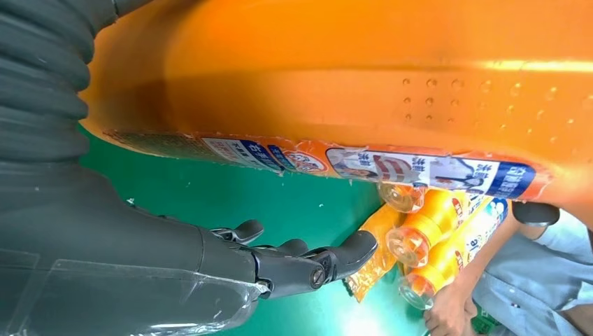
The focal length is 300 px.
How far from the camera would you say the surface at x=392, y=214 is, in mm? around 479 mm
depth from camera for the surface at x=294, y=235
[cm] around 36.9 cm
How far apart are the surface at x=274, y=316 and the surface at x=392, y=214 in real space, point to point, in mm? around 236 mm
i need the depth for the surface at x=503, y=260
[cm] around 88.6 cm
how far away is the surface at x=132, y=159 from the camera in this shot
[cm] around 23.7 cm
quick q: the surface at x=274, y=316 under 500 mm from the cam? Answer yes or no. yes
